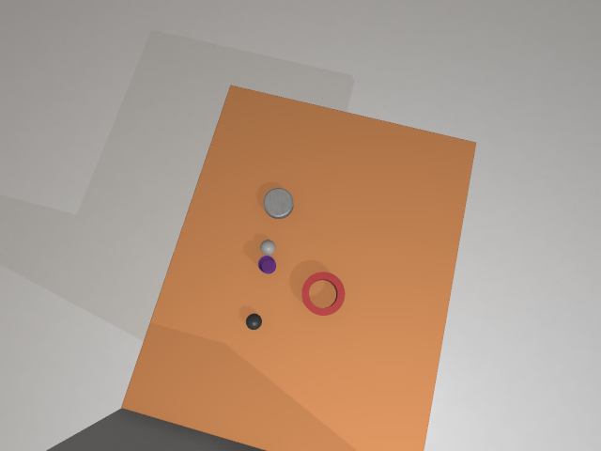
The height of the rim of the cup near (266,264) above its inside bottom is 5.7 cm.
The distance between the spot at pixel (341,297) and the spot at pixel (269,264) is 21.9 cm.
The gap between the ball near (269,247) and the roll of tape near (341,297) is 11.9 cm.
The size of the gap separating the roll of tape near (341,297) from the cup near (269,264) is 8.7 cm.
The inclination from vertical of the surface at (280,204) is 90°.
